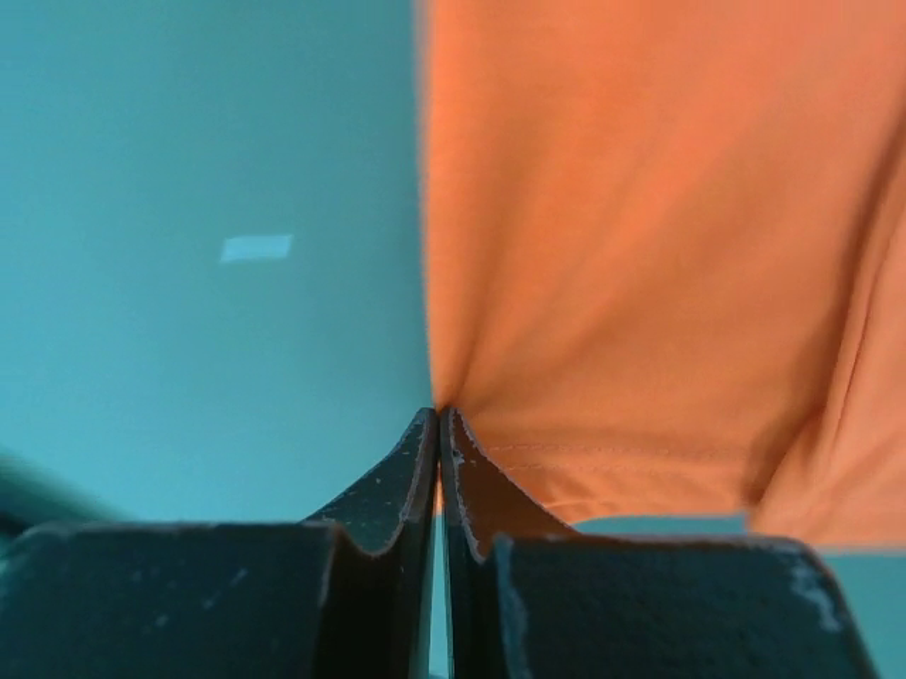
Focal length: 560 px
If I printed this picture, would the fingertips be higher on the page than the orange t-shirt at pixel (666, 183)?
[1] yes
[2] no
2
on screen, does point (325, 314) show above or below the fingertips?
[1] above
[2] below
1
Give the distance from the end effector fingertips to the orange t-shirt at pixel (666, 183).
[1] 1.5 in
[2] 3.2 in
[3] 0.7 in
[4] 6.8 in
2
